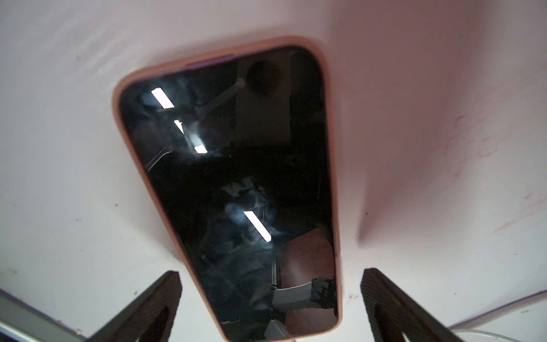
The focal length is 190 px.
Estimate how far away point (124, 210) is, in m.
0.09
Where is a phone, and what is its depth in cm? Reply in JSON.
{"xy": [225, 118], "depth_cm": 7.5}
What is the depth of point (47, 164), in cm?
7.9
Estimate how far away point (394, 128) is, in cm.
8.4
